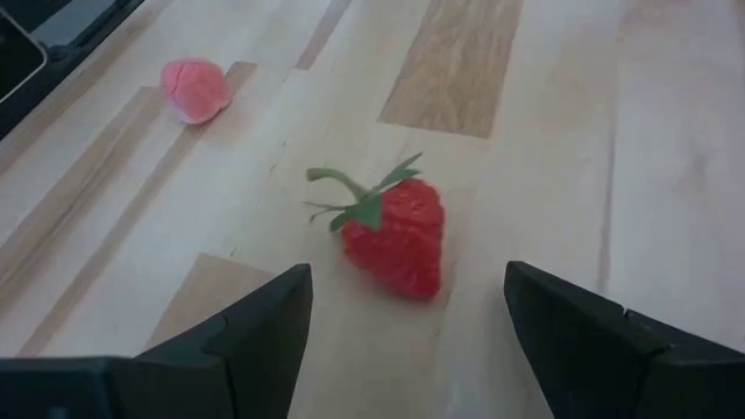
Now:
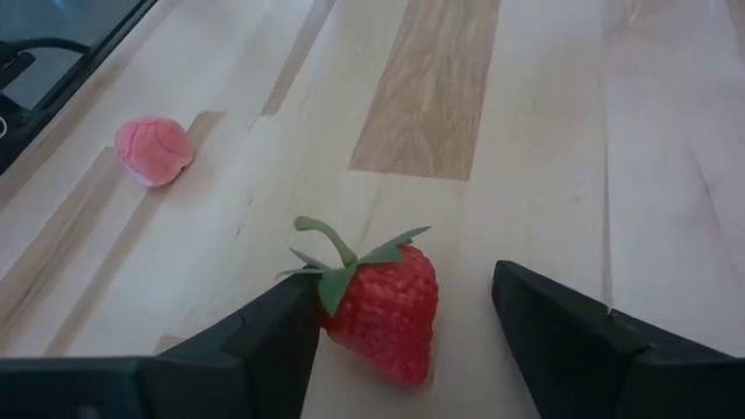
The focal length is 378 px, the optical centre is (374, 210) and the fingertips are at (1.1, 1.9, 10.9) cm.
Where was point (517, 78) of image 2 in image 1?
[537, 55]
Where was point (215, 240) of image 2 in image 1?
[250, 176]
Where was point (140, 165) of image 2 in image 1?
[183, 102]
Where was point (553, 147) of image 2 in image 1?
[566, 117]
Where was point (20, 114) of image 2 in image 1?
[56, 49]
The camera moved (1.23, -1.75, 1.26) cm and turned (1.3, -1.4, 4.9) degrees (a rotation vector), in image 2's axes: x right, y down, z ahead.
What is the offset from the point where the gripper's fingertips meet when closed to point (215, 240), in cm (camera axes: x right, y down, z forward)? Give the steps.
Match in image 1: (250, 176)
Lens distortion: small
Without the rotation = (250, 176) rotated by (-1.3, 1.4, -4.9) degrees = (258, 195)
Shift in y = 195 − 240 = -45 px
Pixels from centre = 195 − 210 = -15 px
Depth = (focal length × move down − pixels from centre × move ahead) ÷ shift = (378 × (-1.75) − (-15) × 1.26) ÷ (-45) = (-661.5 − (-18.9)) ÷ (-45) = -642.6 ÷ (-45) = 14.3 cm
Right of the camera = (x − centre x) × depth ÷ focal length = (215 − 374) × 14.3 ÷ 378 = -6.0 cm
Down from the camera = (y − centre y) × depth ÷ focal length = (240 − 210) × 14.3 ÷ 378 = 1.1 cm
From the fingertips = (right, down, depth) − fingertips = (-6.0, 1.1, 14.3) − (1.1, 1.9, 10.9) = (-7.1, -0.8, 3.4) cm
If I closed now, would that point be between the fingertips? no
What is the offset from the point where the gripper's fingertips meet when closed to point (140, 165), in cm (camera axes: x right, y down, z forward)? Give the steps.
Match in image 1: (183, 102)
Lens distortion: small
Without the rotation = (183, 102) rotated by (-1.3, 1.4, -4.9) degrees = (188, 128)
Shift in x = 188 − 140 = 48 px
Pixels from centre = 188 − 374 = -186 px
Depth = (focal length × move right − pixels from centre × move ahead) ÷ shift = (378 × 1.23 − (-186) × 1.26) ÷ 48 = (464.94 − (-234.36)) ÷ 48 = 699.3 ÷ 48 = 14.6 cm
Right of the camera = (x − centre x) × depth ÷ focal length = (140 − 374) × 14.6 ÷ 378 = -9.0 cm
Down from the camera = (y − centre y) × depth ÷ focal length = (165 − 210) × 14.6 ÷ 378 = -1.7 cm
From the fingertips = (right, down, depth) − fingertips = (-9.0, -1.7, 14.6) − (1.1, 1.9, 10.9) = (-10.1, -3.6, 3.7) cm
If I closed now, would that point be between the fingertips? no
